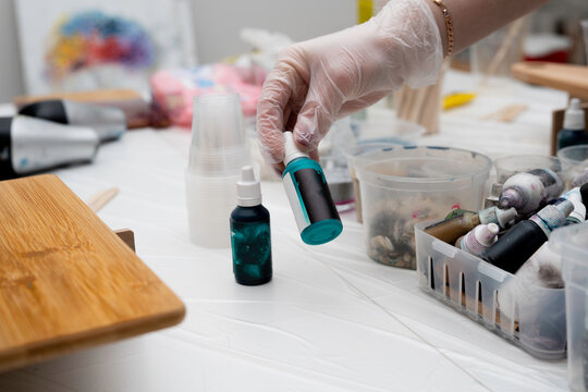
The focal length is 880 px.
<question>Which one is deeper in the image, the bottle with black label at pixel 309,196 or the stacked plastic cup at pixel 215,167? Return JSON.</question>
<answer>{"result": "stacked plastic cup"}</answer>
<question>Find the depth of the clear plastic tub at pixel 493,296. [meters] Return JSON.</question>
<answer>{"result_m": 0.697}</answer>
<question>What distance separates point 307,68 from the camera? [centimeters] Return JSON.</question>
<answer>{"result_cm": 85.4}</answer>
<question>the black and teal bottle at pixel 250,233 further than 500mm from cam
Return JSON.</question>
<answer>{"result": true}</answer>
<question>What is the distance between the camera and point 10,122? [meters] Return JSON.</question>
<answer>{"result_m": 1.106}</answer>
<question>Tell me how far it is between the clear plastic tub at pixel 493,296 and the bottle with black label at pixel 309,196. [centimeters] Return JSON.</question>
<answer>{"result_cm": 16.6}</answer>
